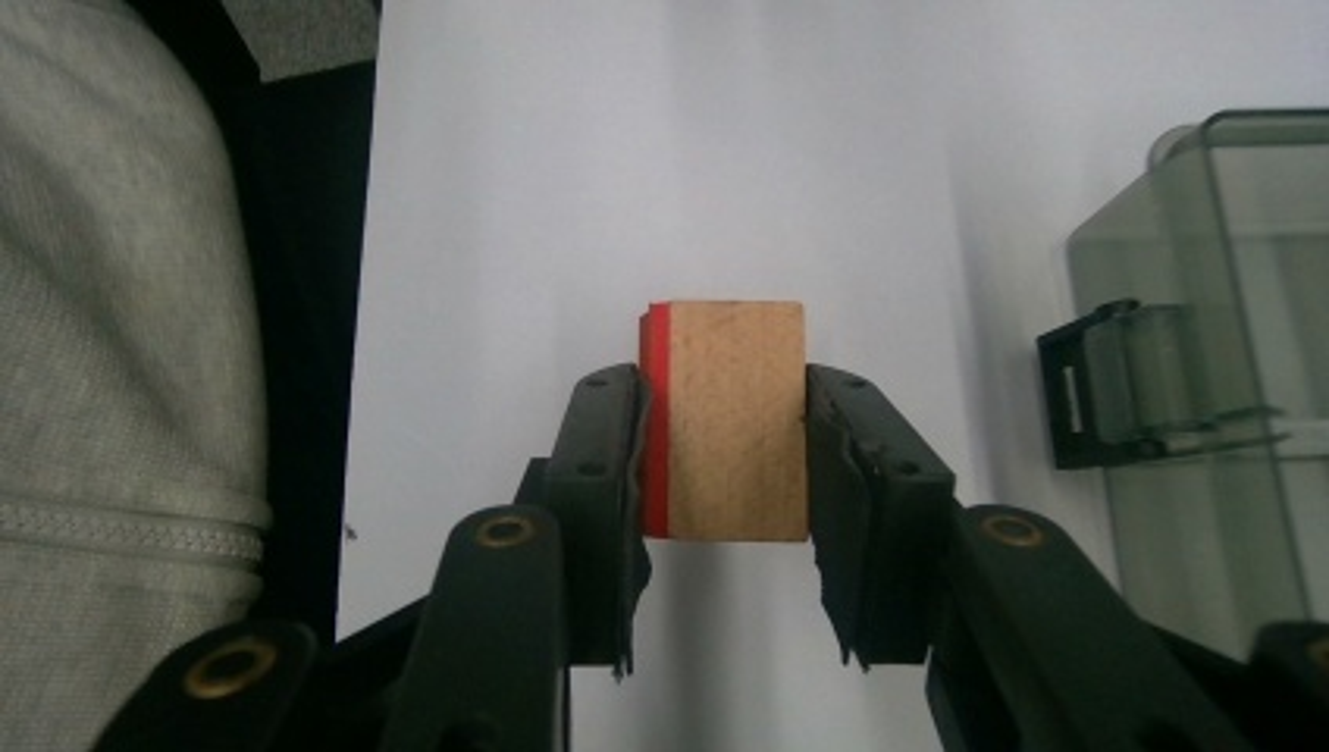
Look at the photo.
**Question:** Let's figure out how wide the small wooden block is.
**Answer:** approx. 19 mm

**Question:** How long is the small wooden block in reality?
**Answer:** approx. 30 mm

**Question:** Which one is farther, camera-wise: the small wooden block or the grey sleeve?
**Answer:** the grey sleeve

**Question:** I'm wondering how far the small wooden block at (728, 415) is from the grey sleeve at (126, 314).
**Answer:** approx. 186 mm

